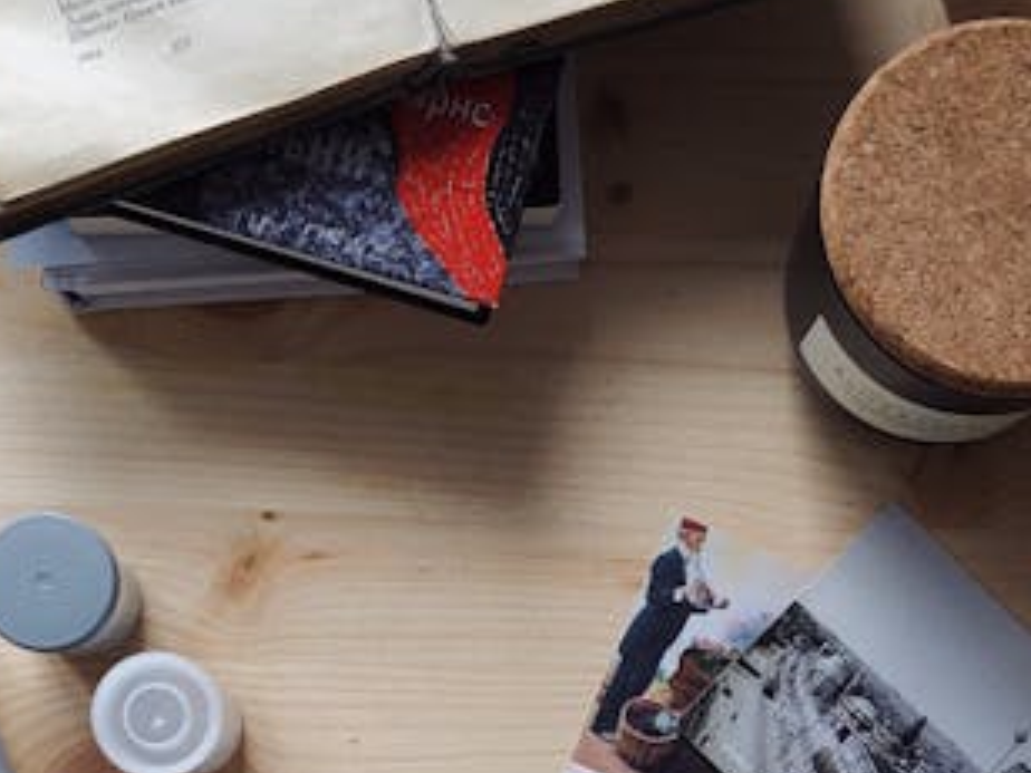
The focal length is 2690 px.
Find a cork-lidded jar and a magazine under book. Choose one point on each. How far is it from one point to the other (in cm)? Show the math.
Cork-lidded jar: pixel (992, 229), depth: about 60.5 cm
Magazine under book: pixel (383, 192), depth: about 63.2 cm
Gap in the image plane: about 13.9 cm
Depth gap = 63.2 - 60.5 = 2.7 cm
Straight-line distance = sqrt(gap in the image plane^2 + depth gap^2) = sqrt(13.9^2 + 2.7^2) = 14.2 cm
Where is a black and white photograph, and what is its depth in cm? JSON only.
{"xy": [892, 764], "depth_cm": 67.9}
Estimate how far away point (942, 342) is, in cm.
60.4
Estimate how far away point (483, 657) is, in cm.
67.5
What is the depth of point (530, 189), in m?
0.647
